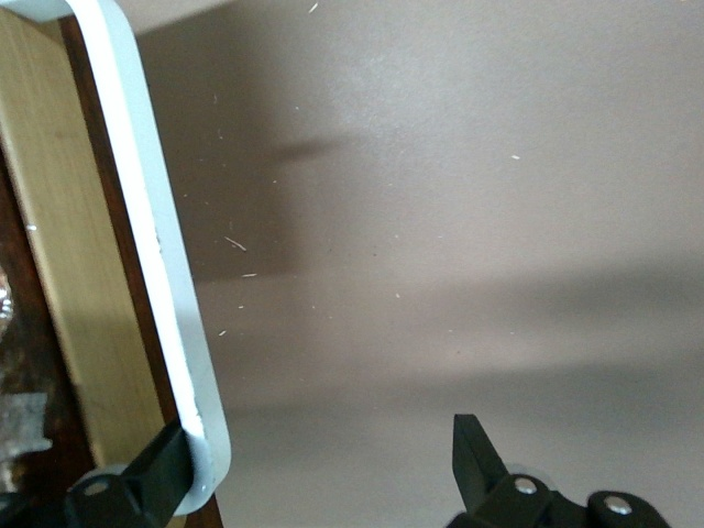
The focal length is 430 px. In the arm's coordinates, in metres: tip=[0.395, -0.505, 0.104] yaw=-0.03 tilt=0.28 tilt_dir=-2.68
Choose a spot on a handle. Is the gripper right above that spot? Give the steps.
Handle: pixel (165, 286)
Going straight down, the gripper lands at: (383, 327)
Gap right in the image ≈ -0.038 m
Gap up in the image ≈ 0.065 m
Image right, in the arm's axes = (cos(yaw), sin(yaw)) = (cos(-0.03), sin(-0.03)) = (1.000, -0.030)
Image up, in the arm's axes = (-sin(yaw), cos(yaw)) = (0.030, 1.000)
Move = gap right · image right + gap up · image up = -0.038 · (1.000, -0.030) + 0.065 · (0.030, 1.000) = (-0.036, 0.066) m
New position = tip + move = (0.395, -0.505) + (-0.036, 0.066) = (0.359, -0.439) m
Length of the move = √((-0.036)² + 0.066²) = 0.075 m
Lined up (within 0.02 m)? 0.075 ≥ 0.02, so no
